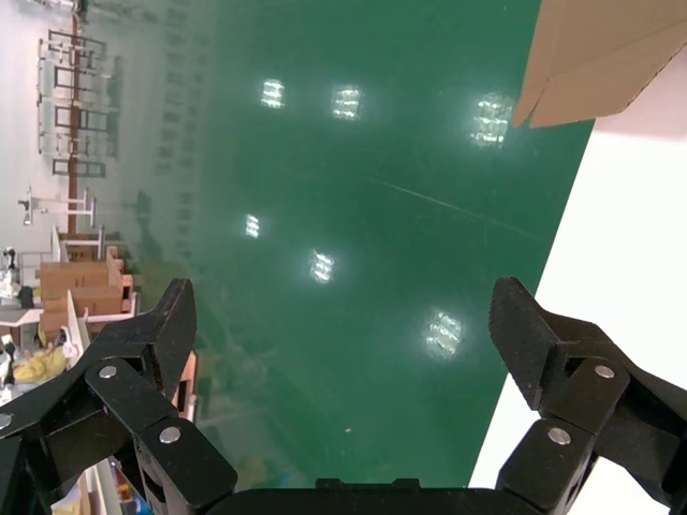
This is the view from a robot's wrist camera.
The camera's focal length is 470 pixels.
(1) Tell me the distance from the camera to the spot at pixel (561, 423). Answer in inches.
Solution: 3.5 inches.
(2) Tell me the distance from the camera to the spot at pixel (647, 168). Answer in inches.
Solution: 11.1 inches.
(3) Tell me the distance from the camera to the spot at pixel (561, 435). Answer in inches.
Solution: 3.4 inches.
(4) Tell me the distance from the camera to the spot at pixel (20, 443). Answer in inches.
Solution: 3.2 inches.
(5) Tell me the distance from the camera to the spot at pixel (175, 431). Answer in inches.
Solution: 3.3 inches.
